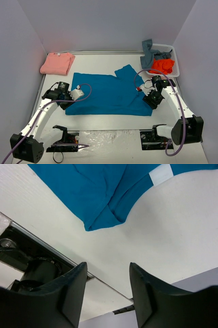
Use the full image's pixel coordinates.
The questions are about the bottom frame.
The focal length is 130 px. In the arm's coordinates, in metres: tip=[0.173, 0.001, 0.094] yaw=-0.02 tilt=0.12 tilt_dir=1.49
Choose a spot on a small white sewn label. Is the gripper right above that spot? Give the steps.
Small white sewn label: at (161, 173)
Going straight down, the gripper lands at: (107, 222)
Offset right in the image ≈ 0.068 m
Offset up in the image ≈ 0.069 m
Image right, in the arm's axes = (cos(yaw), sin(yaw)) = (cos(-0.02), sin(-0.02)) = (1.000, -0.020)
Image up, in the arm's axes = (-sin(yaw), cos(yaw)) = (0.020, 1.000)
Move = offset right * image right + offset up * image up = 0.068 * (1.000, -0.020) + 0.069 * (0.020, 1.000) = (0.069, 0.068) m
New position = tip + move = (0.173, 0.001) + (0.069, 0.068) = (0.242, 0.069) m
Length of the move = sqrt(0.069^2 + 0.068^2) = 0.097 m
Lined up (within 0.02 m)? 0.097 >= 0.02, so no
